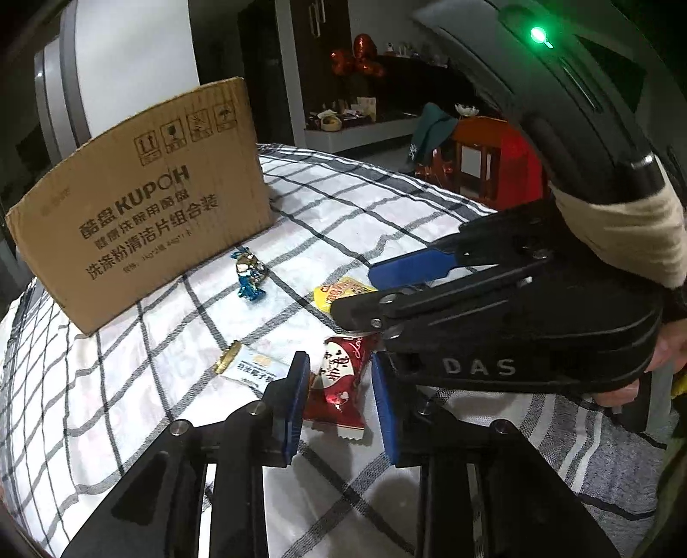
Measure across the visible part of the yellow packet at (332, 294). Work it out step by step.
Physical span ≈ 3.1 cm
Endpoints: (315, 303), (359, 282)
Span in the image = sqrt((359 - 315)^2 + (303 - 282)^2) = 49 px
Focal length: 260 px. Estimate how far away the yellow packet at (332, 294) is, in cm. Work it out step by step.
Distance from the camera = focal length * physical span / span in the image = 260 * 3.1 / 49 = 16.4 cm
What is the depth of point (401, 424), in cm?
7.1
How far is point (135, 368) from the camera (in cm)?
14.6
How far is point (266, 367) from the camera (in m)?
0.135
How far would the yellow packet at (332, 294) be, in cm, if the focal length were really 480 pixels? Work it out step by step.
Distance from the camera = focal length * physical span / span in the image = 480 * 3.1 / 49 = 30.4 cm
